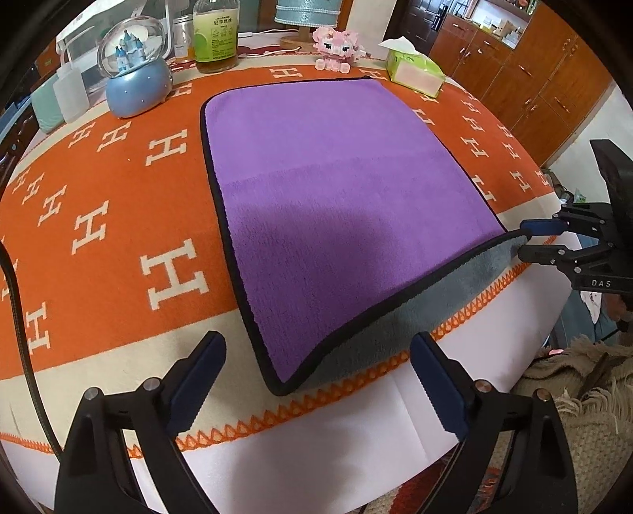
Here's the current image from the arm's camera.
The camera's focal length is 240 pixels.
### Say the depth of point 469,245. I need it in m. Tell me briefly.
I'd say 0.202 metres.

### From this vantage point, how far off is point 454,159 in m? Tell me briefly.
I'd say 0.257 metres.

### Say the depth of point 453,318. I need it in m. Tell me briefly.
Roughly 0.174 metres from the viewpoint.

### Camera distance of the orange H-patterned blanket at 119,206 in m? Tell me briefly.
It's about 0.164 metres away.

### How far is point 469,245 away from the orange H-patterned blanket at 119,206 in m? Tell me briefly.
Somewhere around 0.332 metres.

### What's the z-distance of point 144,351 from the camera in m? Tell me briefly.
Looks like 0.128 metres.

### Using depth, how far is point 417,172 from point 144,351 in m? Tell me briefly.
Best guess: 0.291 metres.

